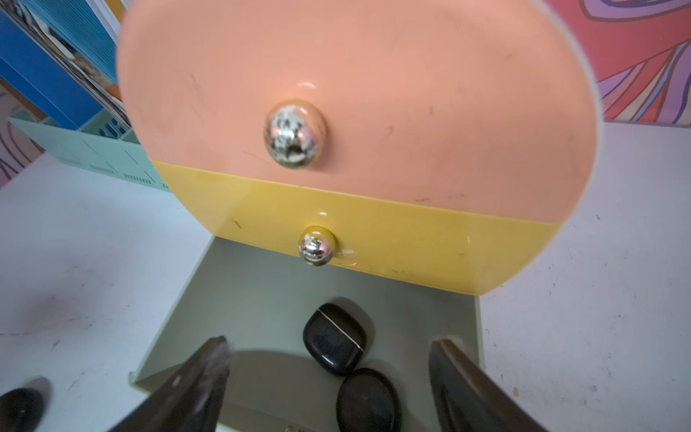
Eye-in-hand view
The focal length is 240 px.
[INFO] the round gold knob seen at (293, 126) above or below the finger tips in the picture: Above.
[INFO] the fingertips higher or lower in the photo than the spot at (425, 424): Higher.
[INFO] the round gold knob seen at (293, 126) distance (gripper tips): 3.2 in.
